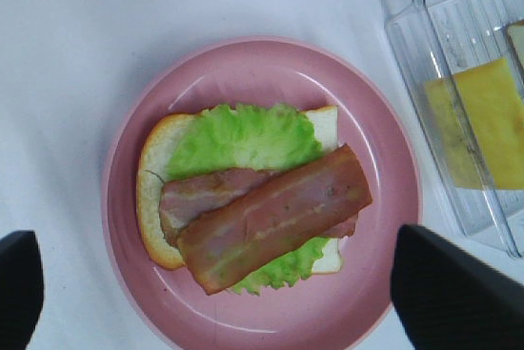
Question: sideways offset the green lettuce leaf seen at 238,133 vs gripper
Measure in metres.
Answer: 0.016 m right

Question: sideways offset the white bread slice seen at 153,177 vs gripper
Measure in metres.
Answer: 0.036 m left

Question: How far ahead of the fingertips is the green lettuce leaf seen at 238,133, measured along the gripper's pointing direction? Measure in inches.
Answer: 6.7 in

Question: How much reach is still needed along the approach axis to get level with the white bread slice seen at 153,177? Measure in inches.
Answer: 6.0 in

